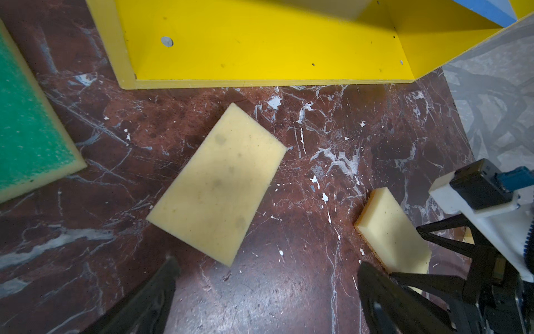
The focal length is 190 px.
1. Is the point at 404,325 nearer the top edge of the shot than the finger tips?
no
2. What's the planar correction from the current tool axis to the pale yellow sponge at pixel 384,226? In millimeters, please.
151mm to the right; 80mm down
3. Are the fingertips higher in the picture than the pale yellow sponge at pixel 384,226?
no
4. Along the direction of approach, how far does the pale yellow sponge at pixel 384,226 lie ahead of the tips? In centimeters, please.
11.5cm
